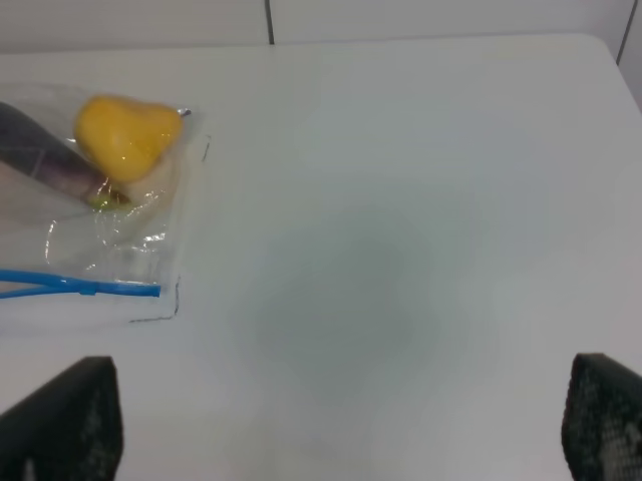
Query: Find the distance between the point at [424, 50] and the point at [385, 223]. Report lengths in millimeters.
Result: 276
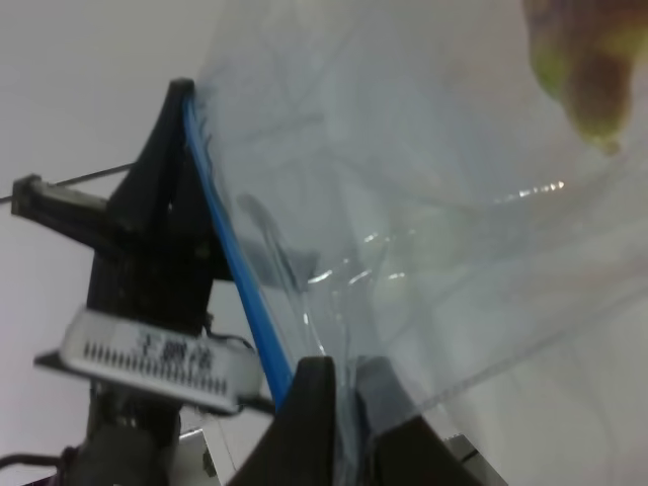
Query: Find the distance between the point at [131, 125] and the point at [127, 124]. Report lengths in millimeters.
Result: 4
